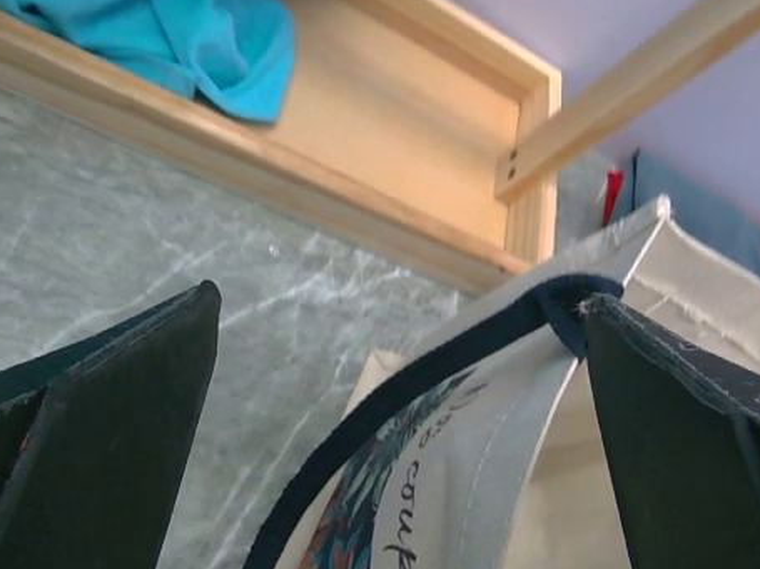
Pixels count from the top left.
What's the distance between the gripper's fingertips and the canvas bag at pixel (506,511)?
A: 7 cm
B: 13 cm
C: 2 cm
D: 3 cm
A
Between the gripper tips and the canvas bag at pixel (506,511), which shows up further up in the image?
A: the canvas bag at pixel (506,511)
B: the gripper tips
B
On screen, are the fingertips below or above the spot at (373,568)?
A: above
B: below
A
